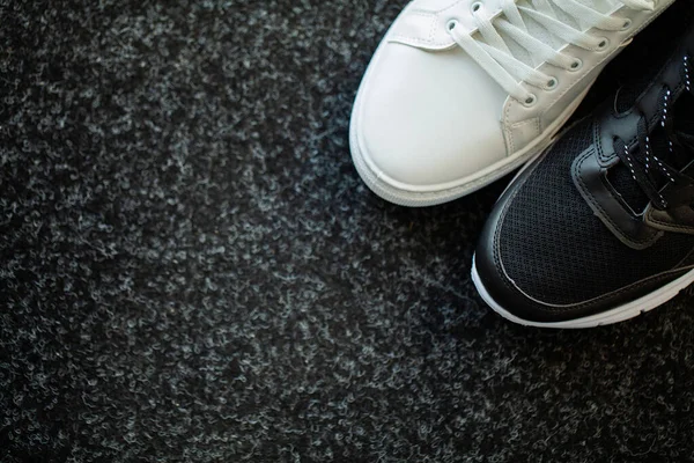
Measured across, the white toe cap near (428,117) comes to 8.1 cm.
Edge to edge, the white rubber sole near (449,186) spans 10.3 cm.
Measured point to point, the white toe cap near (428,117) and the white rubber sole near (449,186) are 3.8 cm apart.
